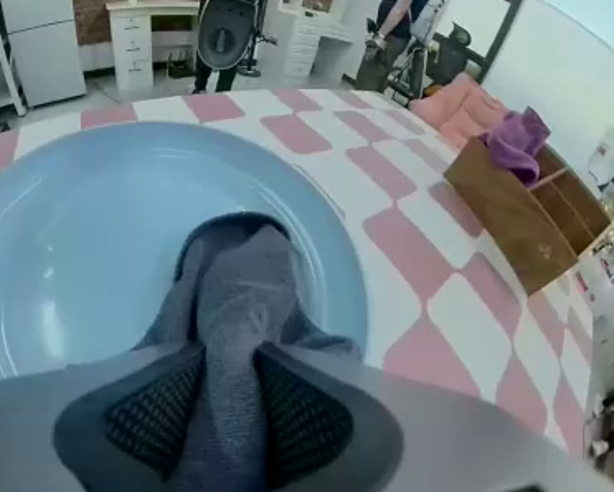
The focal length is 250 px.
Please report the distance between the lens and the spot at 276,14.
about 2057 millimeters
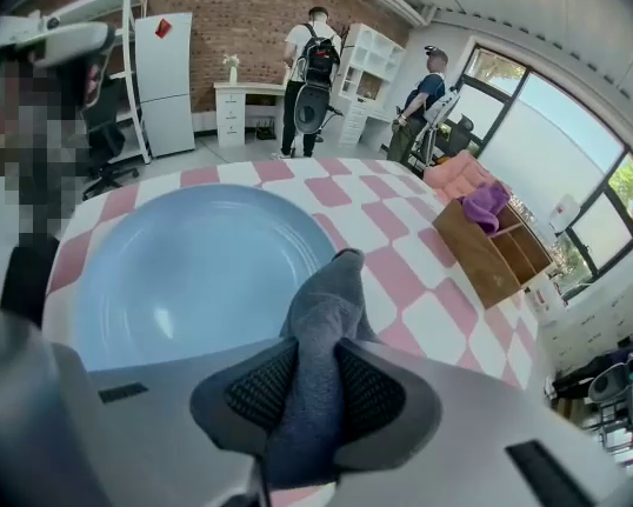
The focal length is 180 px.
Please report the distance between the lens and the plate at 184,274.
about 144 millimeters
